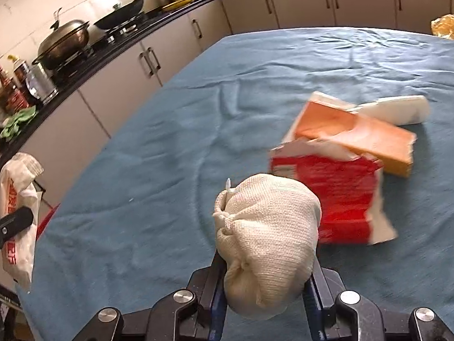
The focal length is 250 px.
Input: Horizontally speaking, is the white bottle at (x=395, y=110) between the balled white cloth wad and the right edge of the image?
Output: Yes.
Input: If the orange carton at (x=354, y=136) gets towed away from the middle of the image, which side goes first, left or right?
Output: Right.
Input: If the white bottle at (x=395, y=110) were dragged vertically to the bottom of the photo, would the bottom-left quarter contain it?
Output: No.
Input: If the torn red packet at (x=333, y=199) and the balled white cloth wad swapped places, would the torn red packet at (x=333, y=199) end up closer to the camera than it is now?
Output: Yes.
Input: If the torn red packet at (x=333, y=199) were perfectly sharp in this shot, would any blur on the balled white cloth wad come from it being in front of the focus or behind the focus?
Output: In front of the focus.
